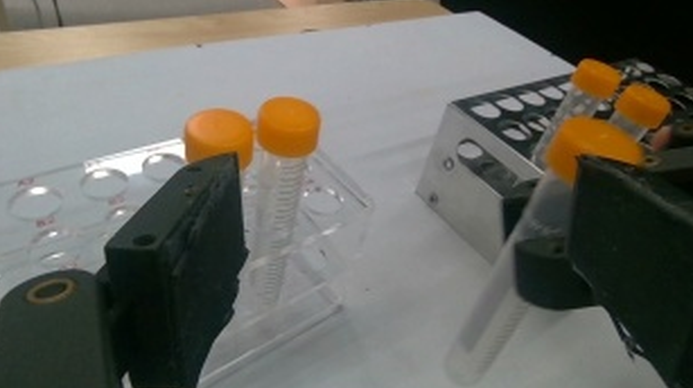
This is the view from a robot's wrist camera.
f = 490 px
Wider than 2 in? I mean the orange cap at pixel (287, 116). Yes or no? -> No.
